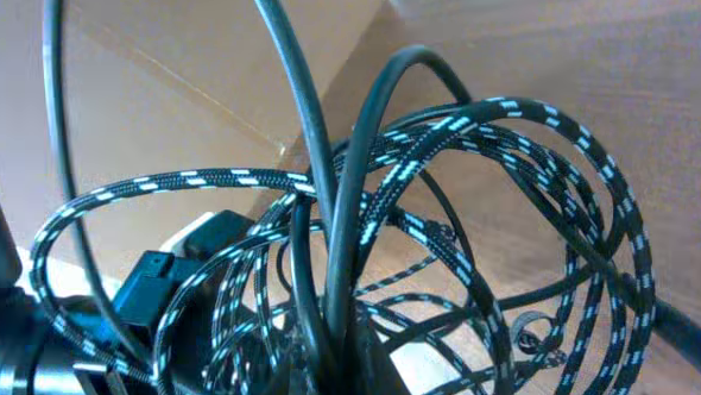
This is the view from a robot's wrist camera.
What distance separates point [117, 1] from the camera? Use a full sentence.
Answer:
The distance between the lens and point [117, 1] is 0.640m.
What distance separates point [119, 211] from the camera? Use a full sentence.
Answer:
The distance between the lens and point [119, 211] is 0.728m.
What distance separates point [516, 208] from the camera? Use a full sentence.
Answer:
The distance between the lens and point [516, 208] is 0.367m.
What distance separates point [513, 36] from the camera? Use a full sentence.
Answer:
The distance between the lens and point [513, 36] is 0.490m.
